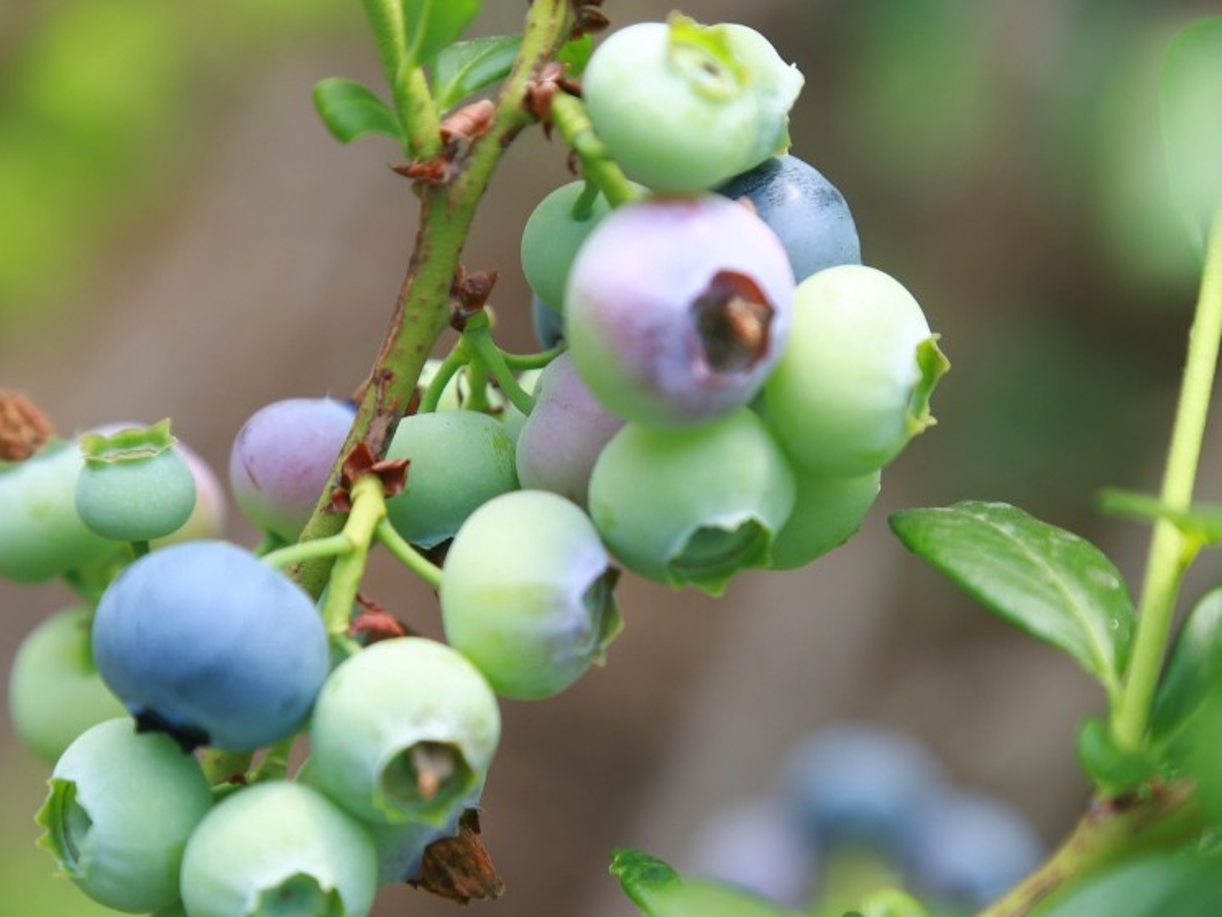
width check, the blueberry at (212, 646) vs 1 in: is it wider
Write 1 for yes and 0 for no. 0
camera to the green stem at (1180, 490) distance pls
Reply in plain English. In camera coordinates, the green stem at (1180, 490) has a depth of 7.2 in.
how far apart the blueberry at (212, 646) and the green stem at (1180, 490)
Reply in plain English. The estimated distance from the green stem at (1180, 490) to the blueberry at (212, 646) is 2.4 in.
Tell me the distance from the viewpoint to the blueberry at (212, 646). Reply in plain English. The estimated depth of the blueberry at (212, 646) from the camera is 6.5 in.
